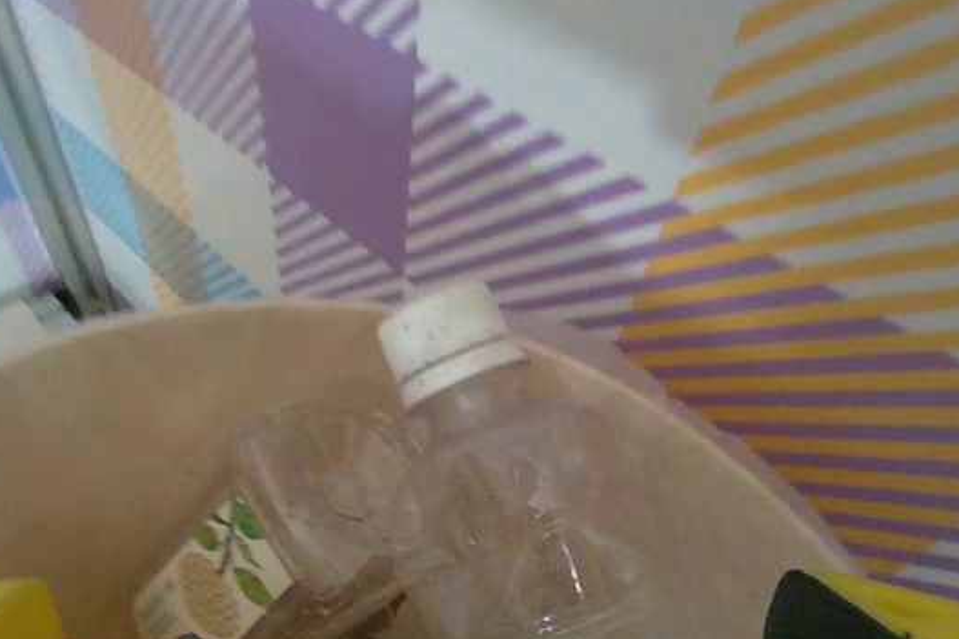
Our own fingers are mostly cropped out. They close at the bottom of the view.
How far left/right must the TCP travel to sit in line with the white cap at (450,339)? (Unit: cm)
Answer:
Right by 0.9 centimeters.
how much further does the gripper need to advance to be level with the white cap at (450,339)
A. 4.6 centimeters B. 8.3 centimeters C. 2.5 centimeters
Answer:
B.
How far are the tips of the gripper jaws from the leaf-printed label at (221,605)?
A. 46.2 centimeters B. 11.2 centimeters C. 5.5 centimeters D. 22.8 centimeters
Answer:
B.
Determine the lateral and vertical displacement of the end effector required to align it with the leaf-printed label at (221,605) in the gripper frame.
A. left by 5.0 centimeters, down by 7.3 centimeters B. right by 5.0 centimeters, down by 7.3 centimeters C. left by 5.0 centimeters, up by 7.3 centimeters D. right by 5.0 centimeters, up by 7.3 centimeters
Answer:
A.
